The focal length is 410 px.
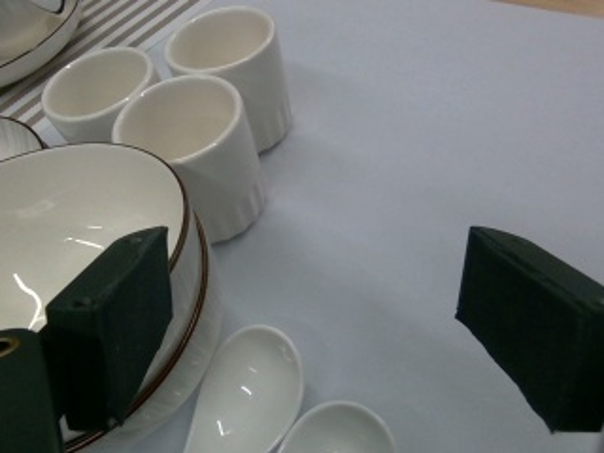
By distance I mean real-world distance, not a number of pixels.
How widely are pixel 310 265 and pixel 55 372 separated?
157mm

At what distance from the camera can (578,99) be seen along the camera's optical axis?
0.833ft

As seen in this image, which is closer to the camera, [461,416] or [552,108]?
[461,416]

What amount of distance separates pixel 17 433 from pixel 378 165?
224 millimetres

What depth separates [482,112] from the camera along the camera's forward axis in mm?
259

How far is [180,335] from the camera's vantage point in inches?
5.13

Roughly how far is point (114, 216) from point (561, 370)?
0.164m

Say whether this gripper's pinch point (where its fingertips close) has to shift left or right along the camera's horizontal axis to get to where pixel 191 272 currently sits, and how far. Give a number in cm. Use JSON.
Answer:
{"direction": "left", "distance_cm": 3.9}

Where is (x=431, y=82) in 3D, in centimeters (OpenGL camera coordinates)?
(8.7, 9.8, -28.0)

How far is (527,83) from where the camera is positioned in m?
0.267

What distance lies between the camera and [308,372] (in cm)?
18.5

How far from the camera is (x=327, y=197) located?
239 mm

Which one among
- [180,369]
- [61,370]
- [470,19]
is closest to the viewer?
[61,370]

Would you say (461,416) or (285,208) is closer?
(461,416)

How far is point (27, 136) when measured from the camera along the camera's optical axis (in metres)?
0.247

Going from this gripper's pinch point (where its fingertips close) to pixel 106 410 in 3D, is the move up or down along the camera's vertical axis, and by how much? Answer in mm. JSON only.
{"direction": "down", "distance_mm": 24}

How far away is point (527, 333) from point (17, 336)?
0.084 metres

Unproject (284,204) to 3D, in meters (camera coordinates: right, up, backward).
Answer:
(-0.011, 0.013, -0.239)

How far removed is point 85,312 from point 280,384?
0.120 m

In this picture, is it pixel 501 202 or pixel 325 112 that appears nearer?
pixel 501 202

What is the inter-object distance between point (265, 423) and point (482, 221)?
14.5cm

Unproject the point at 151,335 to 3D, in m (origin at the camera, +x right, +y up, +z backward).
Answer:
(-0.031, -0.022, -0.082)

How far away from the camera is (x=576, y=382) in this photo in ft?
0.205

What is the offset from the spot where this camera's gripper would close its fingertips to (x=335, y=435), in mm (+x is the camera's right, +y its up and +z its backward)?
(9, -72, -42)

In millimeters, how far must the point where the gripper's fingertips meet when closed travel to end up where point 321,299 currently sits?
96

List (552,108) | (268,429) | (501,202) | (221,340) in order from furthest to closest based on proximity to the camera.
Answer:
(552,108) > (501,202) > (221,340) > (268,429)

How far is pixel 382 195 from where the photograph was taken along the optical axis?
0.768ft
